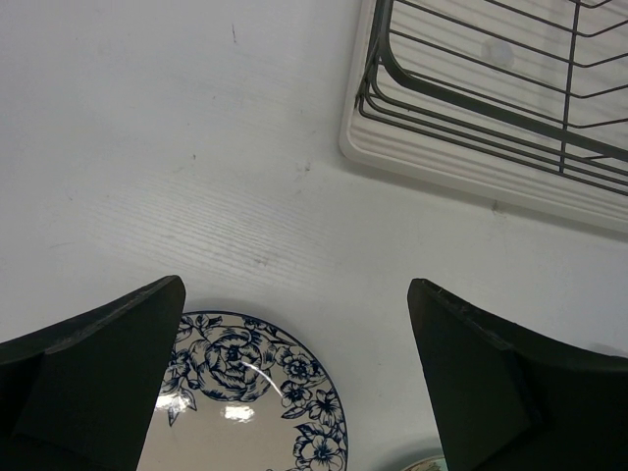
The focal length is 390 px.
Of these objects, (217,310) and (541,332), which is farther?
(541,332)

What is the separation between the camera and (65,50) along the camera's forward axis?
29.9 cm

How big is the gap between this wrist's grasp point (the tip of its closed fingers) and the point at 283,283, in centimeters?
17.1

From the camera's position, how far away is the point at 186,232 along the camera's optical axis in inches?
12.04

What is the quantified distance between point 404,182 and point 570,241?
0.624 feet

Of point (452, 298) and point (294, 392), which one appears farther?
point (294, 392)

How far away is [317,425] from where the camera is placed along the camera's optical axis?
304 mm

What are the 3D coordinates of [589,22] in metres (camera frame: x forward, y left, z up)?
(0.388, -0.285, 0.224)

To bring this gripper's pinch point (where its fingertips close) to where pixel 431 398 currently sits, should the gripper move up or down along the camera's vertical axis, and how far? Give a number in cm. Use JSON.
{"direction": "down", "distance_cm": 3.6}

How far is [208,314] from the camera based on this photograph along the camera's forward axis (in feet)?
0.926

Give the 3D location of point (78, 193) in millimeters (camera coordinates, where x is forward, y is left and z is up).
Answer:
(291, 178, 37)

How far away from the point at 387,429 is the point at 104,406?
290mm

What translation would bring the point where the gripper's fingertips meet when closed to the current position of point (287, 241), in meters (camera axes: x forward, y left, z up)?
(0.173, 0.014, 0.017)

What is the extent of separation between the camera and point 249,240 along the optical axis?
1.037 feet

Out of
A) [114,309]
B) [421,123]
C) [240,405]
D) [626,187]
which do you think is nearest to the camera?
[114,309]

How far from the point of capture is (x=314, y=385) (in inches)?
11.89

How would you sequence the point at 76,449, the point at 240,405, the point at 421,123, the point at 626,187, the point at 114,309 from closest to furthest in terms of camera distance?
the point at 76,449, the point at 114,309, the point at 240,405, the point at 421,123, the point at 626,187

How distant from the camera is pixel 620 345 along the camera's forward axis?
38.8 centimetres

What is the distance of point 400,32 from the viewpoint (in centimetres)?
33.8

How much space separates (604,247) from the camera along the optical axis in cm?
39.6

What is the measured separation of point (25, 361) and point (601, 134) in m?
0.483

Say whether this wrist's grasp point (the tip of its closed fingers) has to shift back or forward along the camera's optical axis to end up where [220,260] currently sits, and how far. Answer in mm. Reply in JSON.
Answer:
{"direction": "forward", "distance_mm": 160}

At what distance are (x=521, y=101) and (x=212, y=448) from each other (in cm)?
41.1

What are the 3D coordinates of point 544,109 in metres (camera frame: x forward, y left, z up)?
(0.370, -0.229, 0.129)

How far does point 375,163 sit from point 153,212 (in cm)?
18.3

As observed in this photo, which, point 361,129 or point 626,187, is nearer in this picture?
point 361,129

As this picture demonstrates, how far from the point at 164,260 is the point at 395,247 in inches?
7.73
